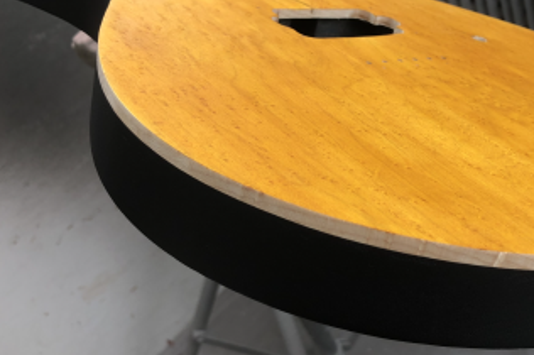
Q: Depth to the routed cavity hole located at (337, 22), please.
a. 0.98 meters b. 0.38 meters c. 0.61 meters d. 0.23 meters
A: c
